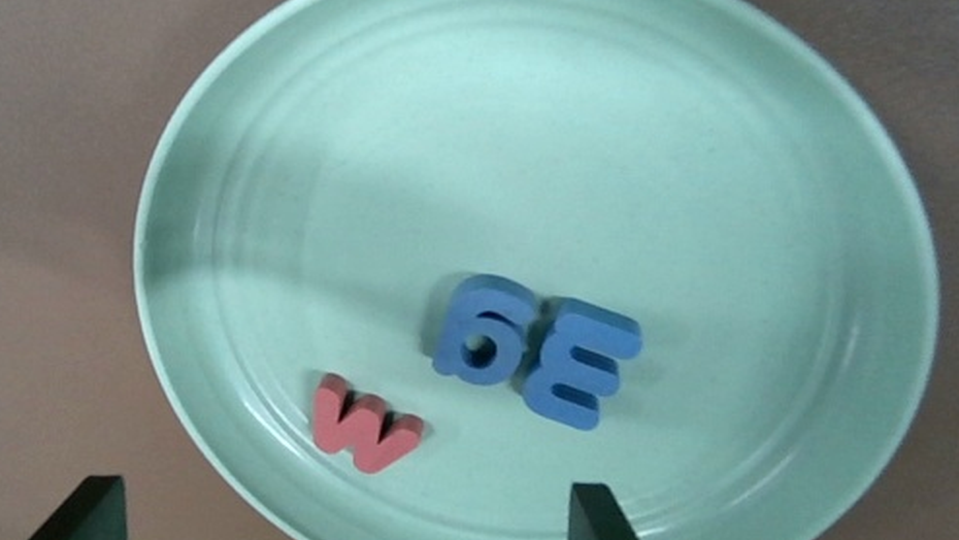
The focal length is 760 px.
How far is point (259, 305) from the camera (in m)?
0.228
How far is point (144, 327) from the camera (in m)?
0.212
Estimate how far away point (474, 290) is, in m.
0.207
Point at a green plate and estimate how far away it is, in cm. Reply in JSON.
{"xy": [255, 208], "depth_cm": 21.4}
